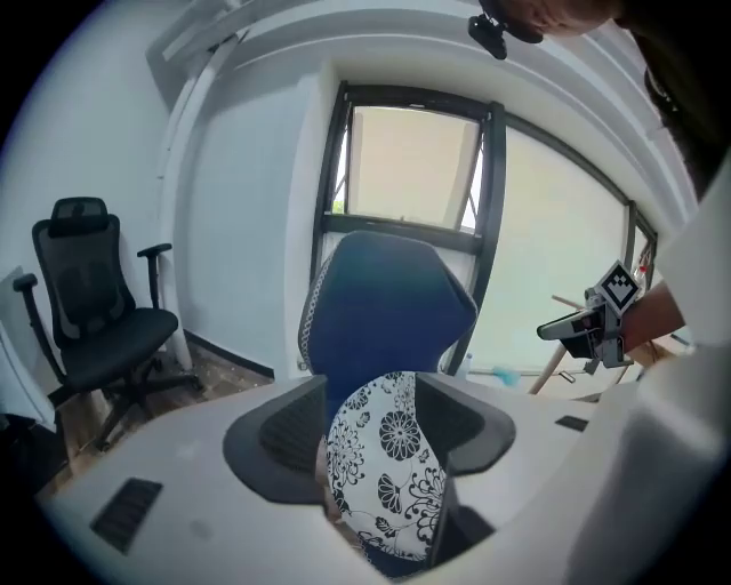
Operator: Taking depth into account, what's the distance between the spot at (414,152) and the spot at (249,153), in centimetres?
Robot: 89.8 centimetres
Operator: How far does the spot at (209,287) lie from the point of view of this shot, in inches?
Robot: 29.4 inches.
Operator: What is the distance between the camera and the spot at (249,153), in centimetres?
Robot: Close to 55.1 centimetres.
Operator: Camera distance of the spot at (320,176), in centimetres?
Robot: Looks like 77.4 centimetres.
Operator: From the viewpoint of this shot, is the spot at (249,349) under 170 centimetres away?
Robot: Yes.
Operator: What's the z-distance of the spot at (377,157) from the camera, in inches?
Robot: 35.9 inches.
